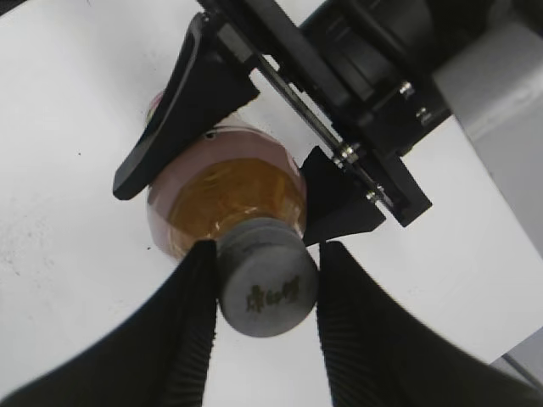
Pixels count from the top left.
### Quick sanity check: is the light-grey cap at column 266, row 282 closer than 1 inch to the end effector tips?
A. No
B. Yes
B.

